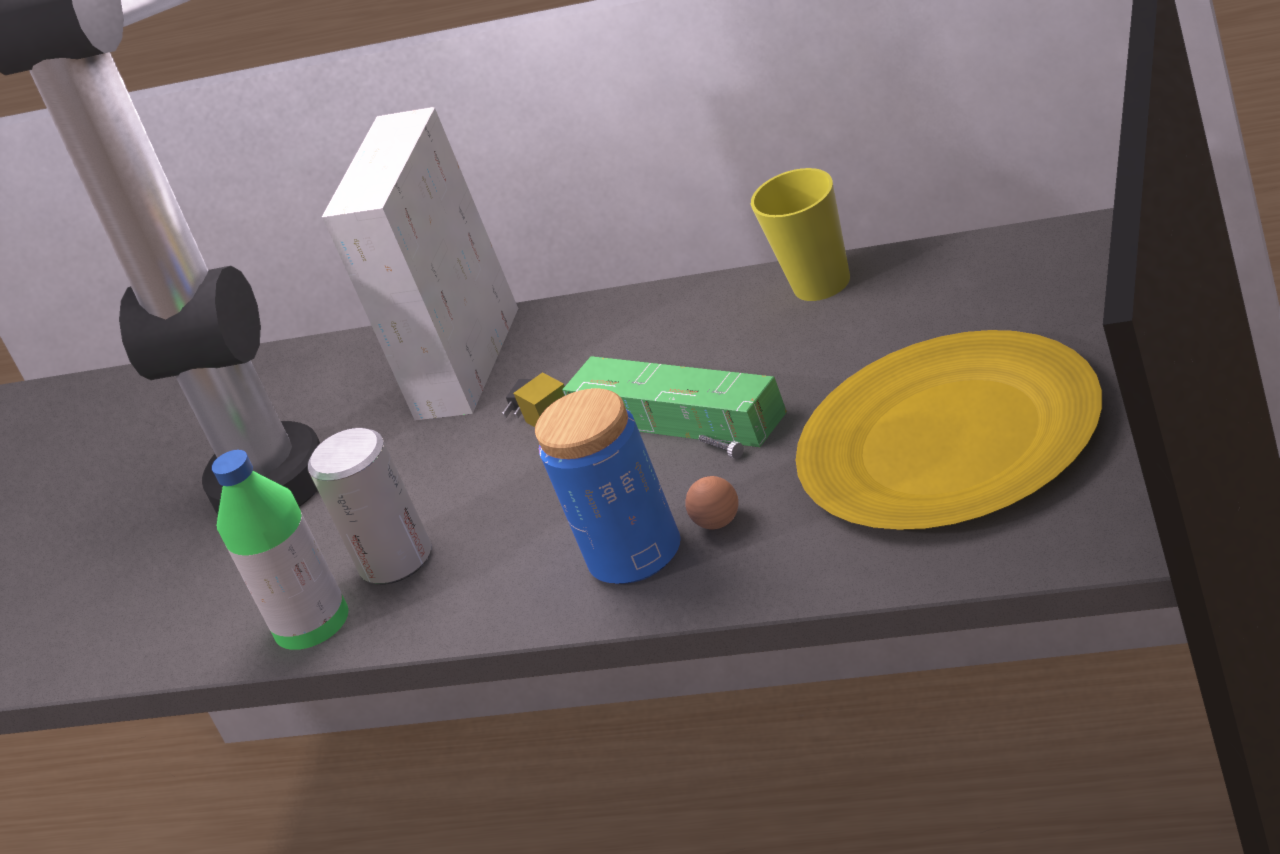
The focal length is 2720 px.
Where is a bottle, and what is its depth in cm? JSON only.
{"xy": [277, 555], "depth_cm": 218.9}
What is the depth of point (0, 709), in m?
2.312
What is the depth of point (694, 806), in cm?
302.0
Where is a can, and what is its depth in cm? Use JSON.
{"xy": [370, 505], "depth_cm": 222.7}
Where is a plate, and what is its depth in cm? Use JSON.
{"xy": [948, 429], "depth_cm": 219.8}
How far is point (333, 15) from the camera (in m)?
4.997
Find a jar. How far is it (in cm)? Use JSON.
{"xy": [607, 486], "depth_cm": 211.3}
